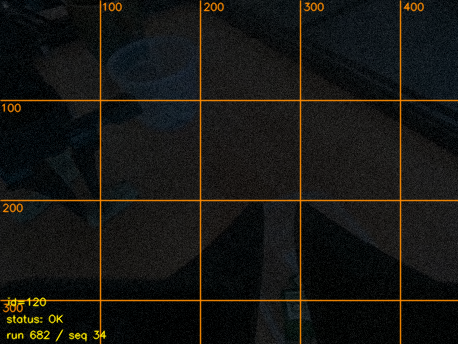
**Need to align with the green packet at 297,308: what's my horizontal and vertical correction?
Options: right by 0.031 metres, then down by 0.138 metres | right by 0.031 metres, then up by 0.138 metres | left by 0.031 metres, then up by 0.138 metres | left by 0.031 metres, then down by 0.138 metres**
right by 0.031 metres, then down by 0.138 metres

